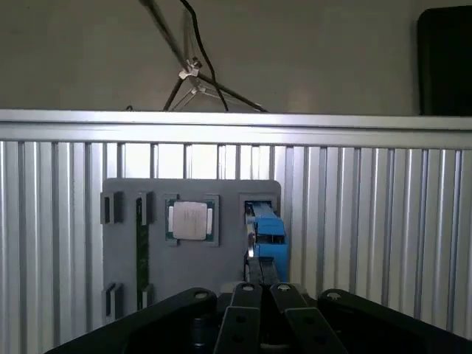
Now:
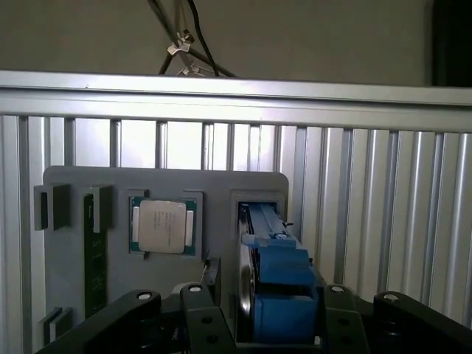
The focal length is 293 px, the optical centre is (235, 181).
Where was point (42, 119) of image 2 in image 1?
[101, 144]
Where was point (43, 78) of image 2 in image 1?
[101, 115]
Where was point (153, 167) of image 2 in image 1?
[181, 177]
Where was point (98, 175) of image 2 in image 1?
[142, 184]
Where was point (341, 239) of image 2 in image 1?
[321, 228]
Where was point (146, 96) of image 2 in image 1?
[176, 126]
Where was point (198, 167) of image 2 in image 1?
[214, 177]
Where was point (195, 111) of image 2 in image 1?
[211, 137]
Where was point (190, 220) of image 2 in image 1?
[210, 215]
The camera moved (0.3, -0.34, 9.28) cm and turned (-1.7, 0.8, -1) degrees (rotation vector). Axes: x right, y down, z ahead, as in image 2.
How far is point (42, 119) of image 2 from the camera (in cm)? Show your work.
Match in image 1: (101, 144)
Lens distortion: small
Corrected for the turn = (101, 144) rotated by (1.7, -0.8, 1) degrees = (96, 132)
Parallax in x = 96 - 42 = 54 px
Pixels from centre = 96 - 235 = -139 px
Depth = (focal length * move right - pixels from centre * move ahead) / parallax = (293 * 0.3 - (-139) * 9.28) / 54 = (87.9 - (-1289.92)) / 54 = 1377.82 / 54 = 25.5 cm
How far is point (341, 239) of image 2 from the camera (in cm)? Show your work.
Match in image 1: (321, 228)
Lens distortion: small
Corrected for the turn = (321, 228) rotated by (1.7, -0.8, 1) degrees = (315, 220)
Parallax in x = 315 - 341 = -26 px
Pixels from centre = 315 - 235 = 80 px
Depth = (focal length * move right - pixels from centre * move ahead) / parallax = (293 * 0.3 - 80 * 9.28) / (-26) = (87.9 - 742.4) / (-26) = -654.5 / (-26) = 25.2 cm
